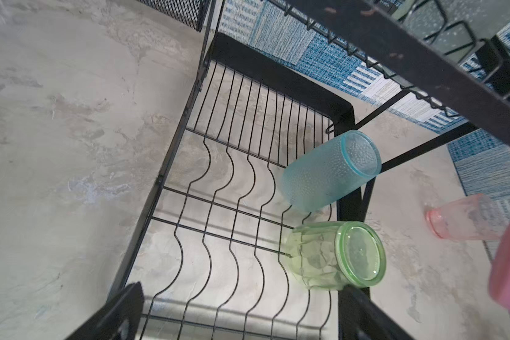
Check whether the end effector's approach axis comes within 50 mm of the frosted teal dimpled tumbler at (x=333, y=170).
No
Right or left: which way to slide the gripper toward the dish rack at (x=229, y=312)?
Left, I think.
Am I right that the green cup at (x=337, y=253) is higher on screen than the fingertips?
Yes.
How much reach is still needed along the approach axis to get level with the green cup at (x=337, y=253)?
9.6 cm from the fingertips.
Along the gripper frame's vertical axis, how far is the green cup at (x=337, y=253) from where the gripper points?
The gripper should go 7.4 cm down.
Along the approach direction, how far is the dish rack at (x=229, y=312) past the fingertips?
About 9.5 cm.
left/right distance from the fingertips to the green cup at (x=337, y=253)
Just about 10.2 cm to the right.
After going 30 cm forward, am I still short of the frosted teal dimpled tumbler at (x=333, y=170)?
No
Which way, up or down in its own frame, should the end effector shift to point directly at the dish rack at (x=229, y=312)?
The gripper should go down.
